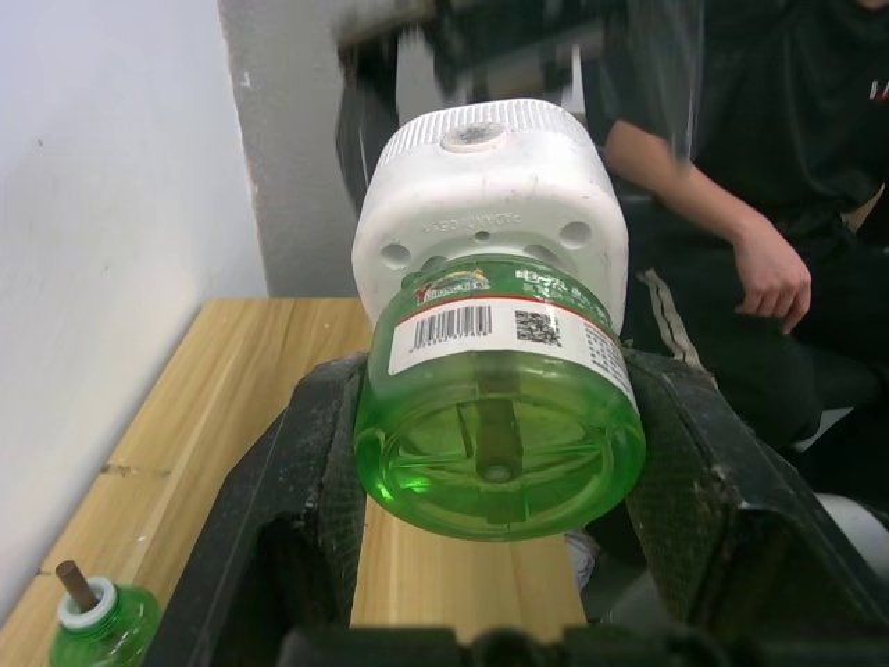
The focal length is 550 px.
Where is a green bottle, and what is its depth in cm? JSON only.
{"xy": [497, 430], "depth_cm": 7.8}
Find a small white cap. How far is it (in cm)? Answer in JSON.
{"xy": [72, 619], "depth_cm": 21.9}
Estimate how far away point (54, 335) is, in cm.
31.4
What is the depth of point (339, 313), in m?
0.498
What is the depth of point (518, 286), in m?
0.084
